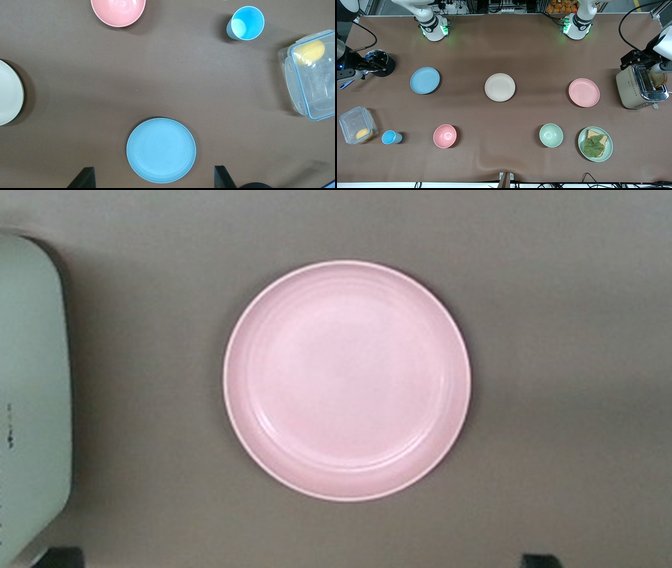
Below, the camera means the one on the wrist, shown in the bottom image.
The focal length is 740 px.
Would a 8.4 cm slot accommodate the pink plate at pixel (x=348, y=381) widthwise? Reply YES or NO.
NO.
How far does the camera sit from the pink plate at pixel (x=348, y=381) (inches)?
24.2 in.
